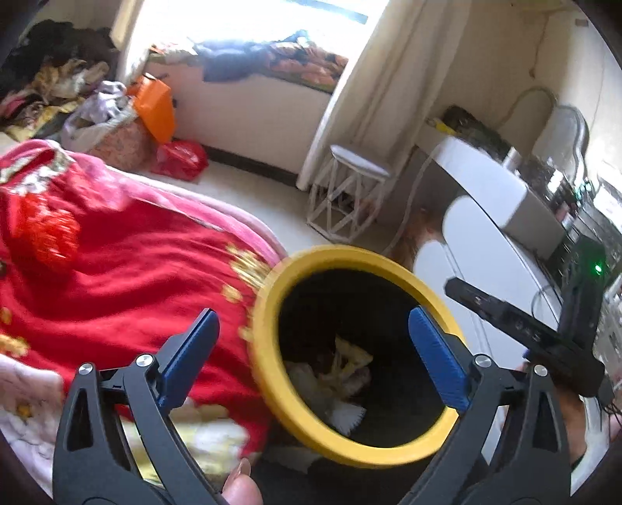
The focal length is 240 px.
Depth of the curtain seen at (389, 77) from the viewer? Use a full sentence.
The curtain seen at (389, 77) has a depth from the camera of 0.98 m.
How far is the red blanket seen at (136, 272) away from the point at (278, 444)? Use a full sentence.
The red blanket seen at (136, 272) and the point at (278, 444) are 0.22 m apart.
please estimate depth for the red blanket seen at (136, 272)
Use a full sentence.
From the viewpoint of this photo, the red blanket seen at (136, 272) is 0.20 m away.
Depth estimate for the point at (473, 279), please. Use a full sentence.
The camera sees the point at (473, 279) at a depth of 0.54 m.
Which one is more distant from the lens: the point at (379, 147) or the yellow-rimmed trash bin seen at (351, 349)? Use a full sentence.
Ranking the point at (379, 147) and the yellow-rimmed trash bin seen at (351, 349) by depth, the farther comes out as the point at (379, 147).
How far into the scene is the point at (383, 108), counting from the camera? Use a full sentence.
From where the picture was taken, the point at (383, 108) is about 1.10 m away.
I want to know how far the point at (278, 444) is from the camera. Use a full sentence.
The point at (278, 444) has a depth from the camera of 0.17 m.
